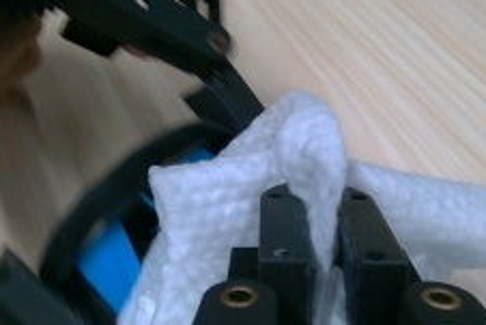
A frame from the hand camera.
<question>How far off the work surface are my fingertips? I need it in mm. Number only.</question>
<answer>44</answer>
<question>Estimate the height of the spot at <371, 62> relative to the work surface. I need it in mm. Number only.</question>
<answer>0</answer>
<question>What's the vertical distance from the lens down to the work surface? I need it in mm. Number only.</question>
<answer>144</answer>
